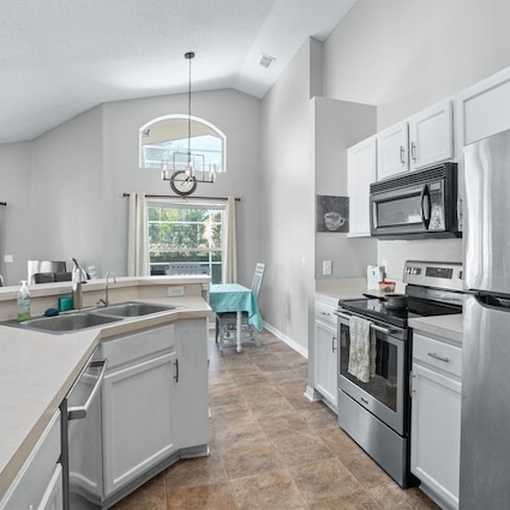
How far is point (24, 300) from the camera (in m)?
1.99
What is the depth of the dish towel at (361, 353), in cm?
236.0
